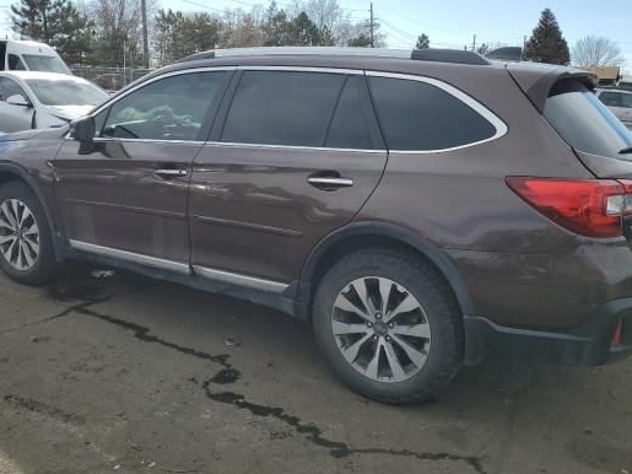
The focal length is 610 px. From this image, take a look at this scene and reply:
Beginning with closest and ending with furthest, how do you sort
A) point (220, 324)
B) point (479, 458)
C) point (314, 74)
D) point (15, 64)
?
point (479, 458) → point (314, 74) → point (220, 324) → point (15, 64)

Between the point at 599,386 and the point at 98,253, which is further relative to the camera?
the point at 98,253

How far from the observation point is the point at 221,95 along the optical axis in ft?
12.8

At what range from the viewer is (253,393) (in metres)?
3.40

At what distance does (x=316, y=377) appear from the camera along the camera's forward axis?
11.9ft

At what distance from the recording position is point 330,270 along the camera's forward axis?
3379mm

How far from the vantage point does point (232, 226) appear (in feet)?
12.0

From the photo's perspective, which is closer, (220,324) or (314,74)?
(314,74)

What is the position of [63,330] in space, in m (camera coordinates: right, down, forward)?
(-1.73, 0.64, 4.16)

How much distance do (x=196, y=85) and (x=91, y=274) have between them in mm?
2228

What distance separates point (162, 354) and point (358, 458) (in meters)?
1.58

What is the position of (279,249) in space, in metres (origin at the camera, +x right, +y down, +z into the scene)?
(-0.21, 0.07, 3.50)

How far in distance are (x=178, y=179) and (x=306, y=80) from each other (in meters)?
1.02

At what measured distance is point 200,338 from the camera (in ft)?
13.5

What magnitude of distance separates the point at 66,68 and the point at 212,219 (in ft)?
51.5

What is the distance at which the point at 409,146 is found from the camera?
3147 millimetres

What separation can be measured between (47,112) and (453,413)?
868 centimetres

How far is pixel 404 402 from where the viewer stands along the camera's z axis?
324 centimetres

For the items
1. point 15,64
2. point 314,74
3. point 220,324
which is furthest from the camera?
point 15,64

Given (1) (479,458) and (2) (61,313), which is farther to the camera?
(2) (61,313)

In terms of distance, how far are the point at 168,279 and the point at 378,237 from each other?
1605 mm

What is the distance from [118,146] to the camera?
4.23 meters

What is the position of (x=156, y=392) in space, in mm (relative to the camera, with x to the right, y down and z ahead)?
(-885, 861, 3375)
